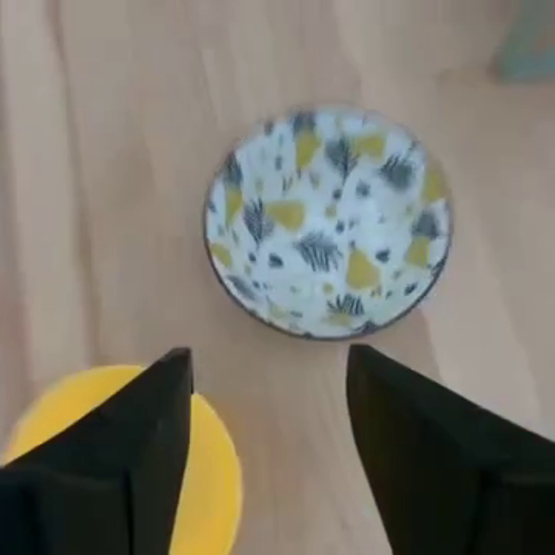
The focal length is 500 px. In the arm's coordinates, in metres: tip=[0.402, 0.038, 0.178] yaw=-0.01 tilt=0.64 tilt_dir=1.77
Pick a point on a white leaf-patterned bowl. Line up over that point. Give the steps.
White leaf-patterned bowl: at (329, 210)
Spot straight below the gripper: (283, 395)
Gap right in the picture ≈ 0.029 m
Gap up in the picture ≈ 0.104 m
Picture right, in the arm's axes = (cos(yaw), sin(yaw)) = (cos(-0.01), sin(-0.01)) = (1.000, -0.010)
Picture up, in the arm's axes = (-sin(yaw), cos(yaw)) = (0.010, 1.000)
Move = gap right * picture right + gap up * picture up = 0.029 * (1.000, -0.010) + 0.104 * (0.010, 1.000) = (0.030, 0.104) m
New position = tip + move = (0.402, 0.038) + (0.030, 0.104) = (0.432, 0.142) m
Length of the move = sqrt(0.030^2 + 0.104^2) = 0.108 m
Lined up before the move (within 0.02 m)? 0.108 >= 0.02, so no
